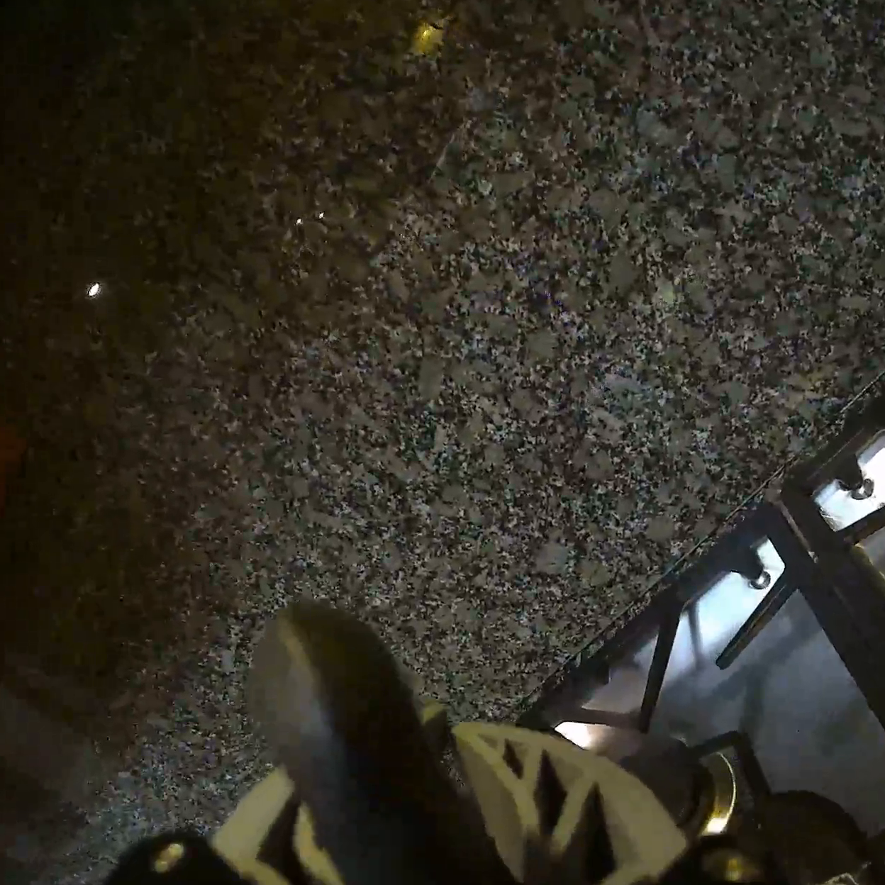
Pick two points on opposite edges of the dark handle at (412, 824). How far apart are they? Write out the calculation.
Real size: about 1.6 cm
Edges: (336, 866), (462, 798)
Size in the image = sqrt((462 - 336)^2 + (866 - 798)^2) = 143 px
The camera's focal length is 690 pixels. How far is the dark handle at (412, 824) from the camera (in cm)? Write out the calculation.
Depth = focal length * real size / size in the image = 690 * 1.6 / 143 = 7.7 cm
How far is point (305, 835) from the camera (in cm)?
8.7
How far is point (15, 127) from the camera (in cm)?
40.1
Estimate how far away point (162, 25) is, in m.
0.373
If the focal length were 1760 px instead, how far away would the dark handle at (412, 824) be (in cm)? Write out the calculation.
Depth = focal length * real size / size in the image = 1760 * 1.6 / 143 = 19.7 cm
